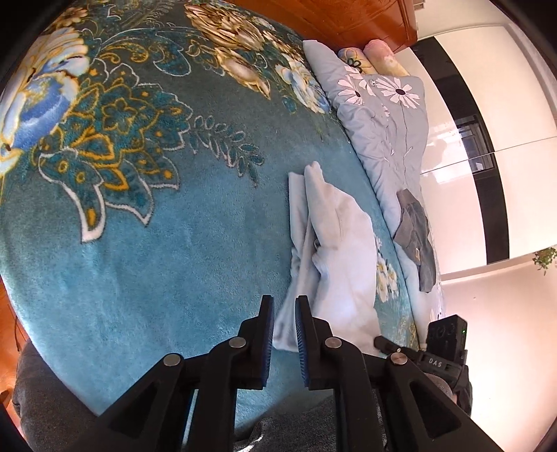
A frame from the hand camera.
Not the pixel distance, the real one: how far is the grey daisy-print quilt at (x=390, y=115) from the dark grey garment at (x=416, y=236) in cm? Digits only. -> 52.8
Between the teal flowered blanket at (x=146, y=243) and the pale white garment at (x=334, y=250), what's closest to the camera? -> teal flowered blanket
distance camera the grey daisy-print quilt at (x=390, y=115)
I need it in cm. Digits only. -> 68.6
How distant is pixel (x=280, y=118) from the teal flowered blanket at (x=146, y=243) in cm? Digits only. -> 27.4
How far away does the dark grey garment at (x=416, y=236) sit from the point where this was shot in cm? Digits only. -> 57.8
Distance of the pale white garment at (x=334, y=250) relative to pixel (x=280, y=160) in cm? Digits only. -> 13.6
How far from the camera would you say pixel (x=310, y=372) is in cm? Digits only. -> 6.6
